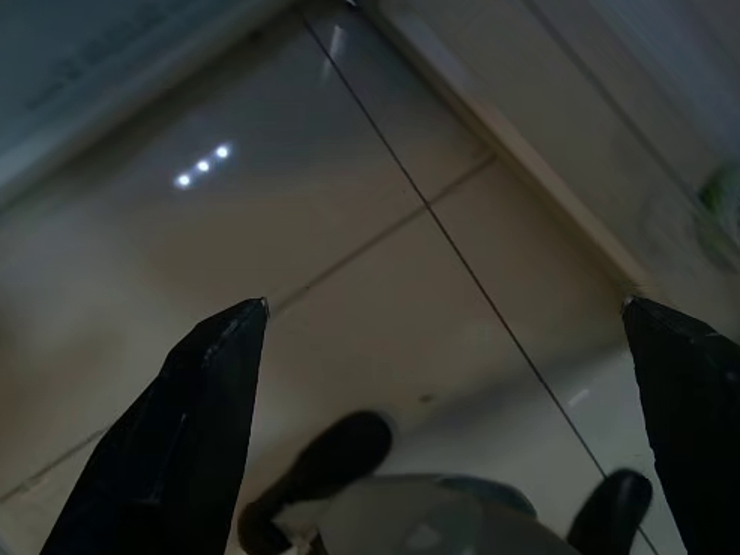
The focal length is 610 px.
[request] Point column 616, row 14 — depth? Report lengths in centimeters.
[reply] ~34.7 cm
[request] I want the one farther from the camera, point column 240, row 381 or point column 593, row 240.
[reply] point column 593, row 240
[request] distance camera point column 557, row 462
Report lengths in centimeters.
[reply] ~71.6 cm
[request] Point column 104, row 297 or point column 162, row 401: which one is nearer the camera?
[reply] point column 162, row 401
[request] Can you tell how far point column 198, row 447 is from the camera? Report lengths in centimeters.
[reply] ~8.2 cm
